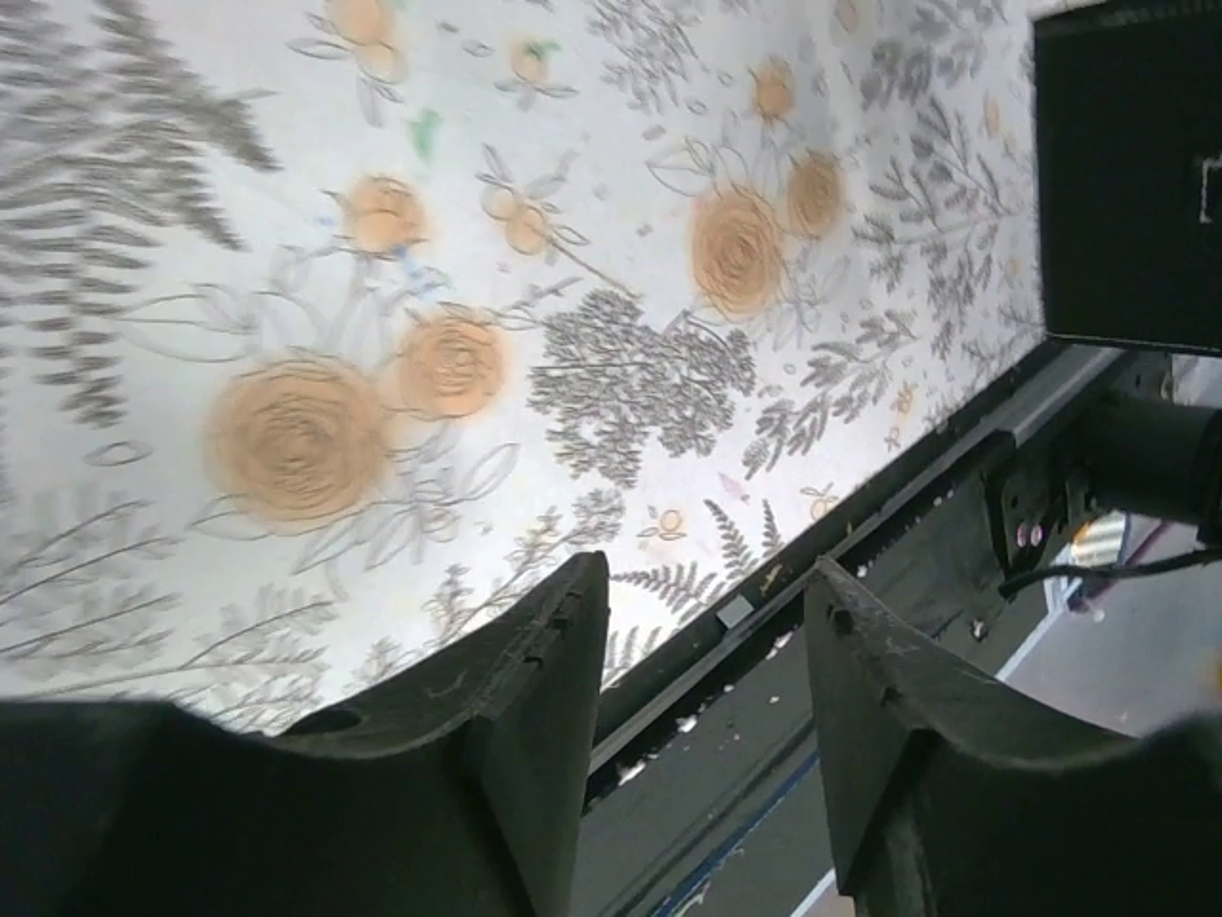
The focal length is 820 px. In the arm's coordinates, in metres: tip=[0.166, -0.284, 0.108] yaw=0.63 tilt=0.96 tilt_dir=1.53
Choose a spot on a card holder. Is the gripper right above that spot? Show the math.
Card holder: pixel (1173, 77)
Spot straight below the gripper: (464, 489)
Error right in the image ≈ 0.157 m
Error up in the image ≈ 0.111 m
Image right, in the arm's axes = (cos(yaw), sin(yaw)) = (cos(0.63), sin(0.63)) = (0.808, 0.589)
Image up, in the arm's axes = (-sin(yaw), cos(yaw)) = (-0.589, 0.808)
Move = error right * image right + error up * image up = 0.157 * (0.808, 0.589) + 0.111 * (-0.589, 0.808) = (0.061, 0.182) m
Target = tip + move = (0.166, -0.284) + (0.061, 0.182) = (0.227, -0.102) m
Length of the move = sqrt(0.061^2 + 0.182^2) = 0.192 m
Lined up (within 0.02 m)? 0.192 >= 0.02, so no
